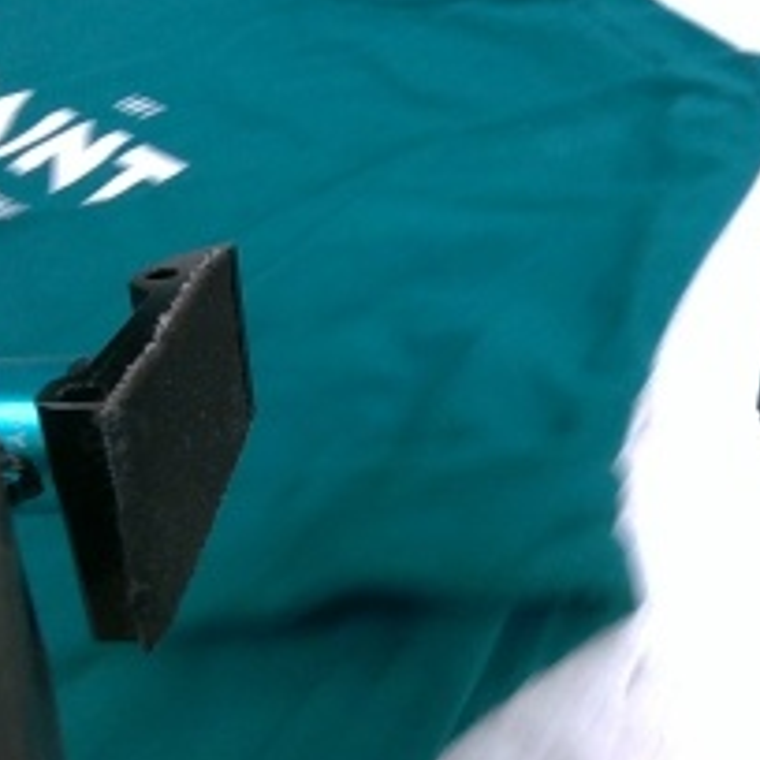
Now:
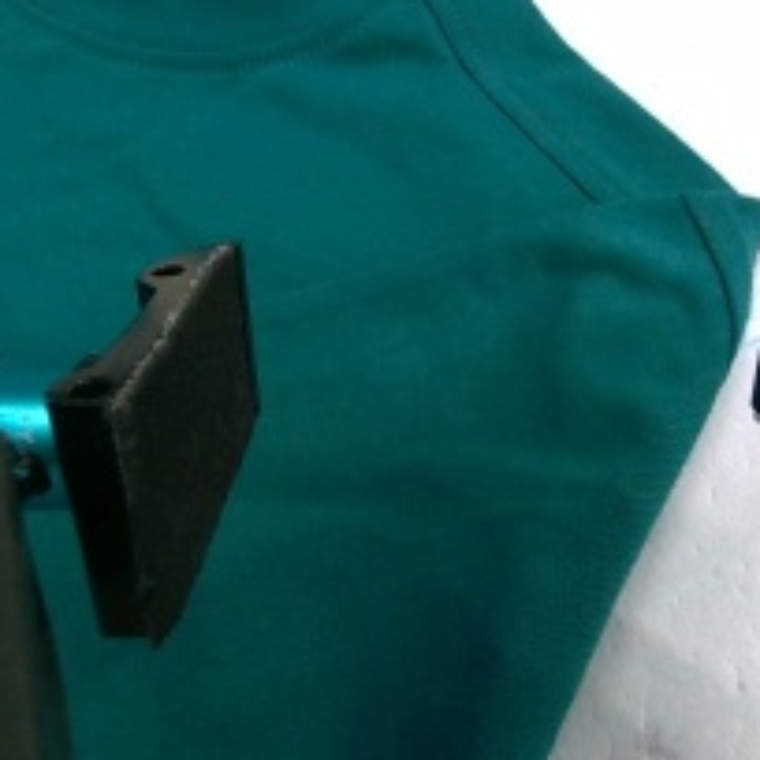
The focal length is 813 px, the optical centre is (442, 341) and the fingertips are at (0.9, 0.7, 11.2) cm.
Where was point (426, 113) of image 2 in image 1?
[563, 26]
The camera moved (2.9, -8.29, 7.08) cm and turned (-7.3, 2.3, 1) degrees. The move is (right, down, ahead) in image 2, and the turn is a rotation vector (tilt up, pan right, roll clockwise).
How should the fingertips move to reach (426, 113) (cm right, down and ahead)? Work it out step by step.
Match in image 1: (563, 26)
Lens distortion: small
Corrected for the turn = (563, 26) rotated by (7.3, -2.3, -1) degrees = (529, -100)
Disparity in y = -100 - 113 = -213 px
Pixels from centre = -100 - 341 = -441 px
Depth = (focal length * move down - pixels from centre * move ahead) / disparity = (813 * (-8.29) - (-441) * 7.08) / (-213) = (-6739.77 - (-3122.28)) / (-213) = -3617.49 / (-213) = 17.0 cm
Right of the camera = (x - centre x) * depth / focal length = (426 - 442) * 17.0 / 813 = -0.3 cm
Down from the camera = (y - centre y) * depth / focal length = (113 - 341) * 17.0 / 813 = -4.8 cm
From the fingertips = (right, down, depth) - fingertips = (-0.3, -4.8, 17.0) - (0.9, 0.7, 11.2) = (-1.2, -5.5, 5.8) cm
Between the fingers? no
